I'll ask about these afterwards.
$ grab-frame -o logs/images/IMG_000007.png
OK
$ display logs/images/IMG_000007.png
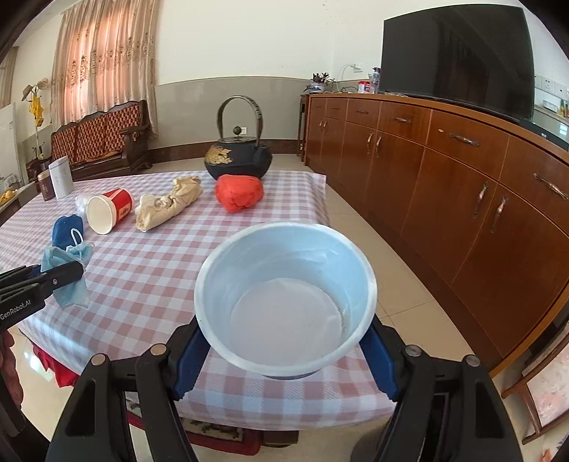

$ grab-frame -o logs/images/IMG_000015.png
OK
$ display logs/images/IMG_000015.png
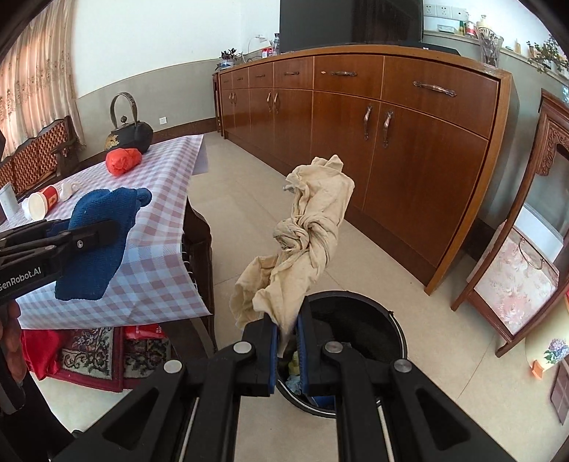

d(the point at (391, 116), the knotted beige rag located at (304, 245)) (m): 0.69
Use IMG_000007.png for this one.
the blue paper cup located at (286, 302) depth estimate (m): 0.12
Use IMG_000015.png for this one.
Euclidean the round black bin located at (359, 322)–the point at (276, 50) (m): 1.91
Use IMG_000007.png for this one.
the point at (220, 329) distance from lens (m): 0.10
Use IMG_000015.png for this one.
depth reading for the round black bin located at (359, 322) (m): 0.42
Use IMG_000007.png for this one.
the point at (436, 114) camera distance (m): 0.66
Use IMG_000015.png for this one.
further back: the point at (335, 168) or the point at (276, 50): point at (276, 50)
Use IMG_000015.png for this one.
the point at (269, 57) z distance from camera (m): 1.03
